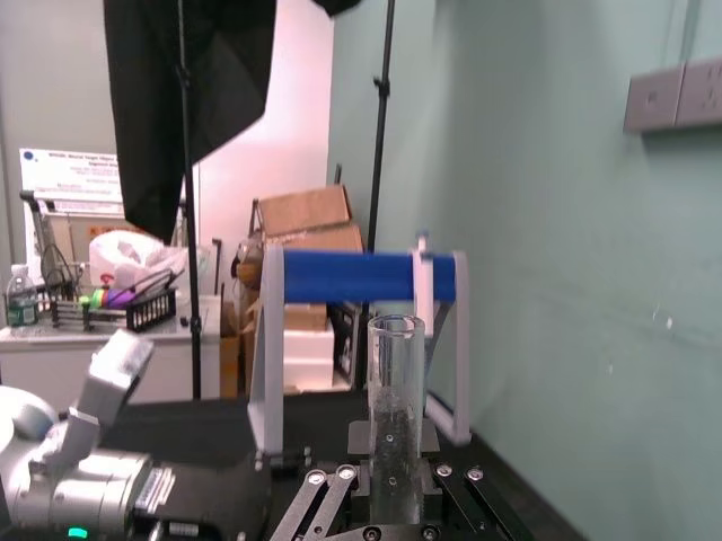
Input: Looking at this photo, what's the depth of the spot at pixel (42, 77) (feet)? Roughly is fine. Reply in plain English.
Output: Around 8 feet.
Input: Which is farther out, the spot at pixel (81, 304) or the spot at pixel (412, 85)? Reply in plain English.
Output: It's the spot at pixel (412, 85).
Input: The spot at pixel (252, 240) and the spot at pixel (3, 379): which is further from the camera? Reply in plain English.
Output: The spot at pixel (252, 240) is more distant.
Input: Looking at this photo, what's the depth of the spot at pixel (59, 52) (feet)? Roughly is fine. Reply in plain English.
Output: Approximately 8 feet.
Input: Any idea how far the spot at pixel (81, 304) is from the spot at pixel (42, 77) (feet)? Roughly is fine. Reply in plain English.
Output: It comes to 6 feet.
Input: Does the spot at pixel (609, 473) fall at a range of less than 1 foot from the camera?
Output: Nope
